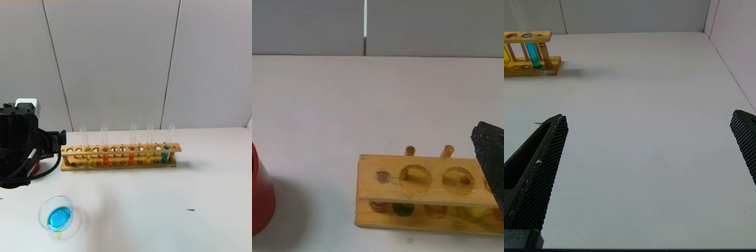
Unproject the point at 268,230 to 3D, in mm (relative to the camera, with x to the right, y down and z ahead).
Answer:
(-108, 103, 303)

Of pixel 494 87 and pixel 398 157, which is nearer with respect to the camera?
pixel 398 157

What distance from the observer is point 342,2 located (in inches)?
14.16

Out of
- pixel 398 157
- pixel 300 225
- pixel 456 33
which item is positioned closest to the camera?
pixel 398 157

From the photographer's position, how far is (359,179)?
0.810 ft

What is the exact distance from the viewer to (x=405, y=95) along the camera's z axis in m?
0.401

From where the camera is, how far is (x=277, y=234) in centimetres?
30.2

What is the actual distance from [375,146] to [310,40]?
6.34 inches

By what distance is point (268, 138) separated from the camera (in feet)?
1.177

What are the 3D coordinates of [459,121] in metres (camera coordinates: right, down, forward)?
(0.088, -0.005, 0.385)

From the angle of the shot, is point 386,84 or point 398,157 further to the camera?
point 386,84

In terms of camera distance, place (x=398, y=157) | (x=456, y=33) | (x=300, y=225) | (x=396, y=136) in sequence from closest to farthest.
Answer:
(x=398, y=157)
(x=300, y=225)
(x=396, y=136)
(x=456, y=33)

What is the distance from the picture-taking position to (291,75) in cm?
41.1

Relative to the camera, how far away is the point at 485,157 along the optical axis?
11.8 centimetres

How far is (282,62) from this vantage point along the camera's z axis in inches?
16.68

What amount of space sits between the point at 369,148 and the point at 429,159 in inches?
4.51

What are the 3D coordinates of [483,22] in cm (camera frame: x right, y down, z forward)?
(11.4, -11.4, 39.0)

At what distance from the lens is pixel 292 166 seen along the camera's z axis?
13.47 inches

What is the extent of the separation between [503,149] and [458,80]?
12.60 inches

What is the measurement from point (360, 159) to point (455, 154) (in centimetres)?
14.6

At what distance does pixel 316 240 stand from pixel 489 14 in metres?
0.300

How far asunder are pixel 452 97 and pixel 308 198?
0.205 meters

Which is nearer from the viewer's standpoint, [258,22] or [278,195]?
[278,195]
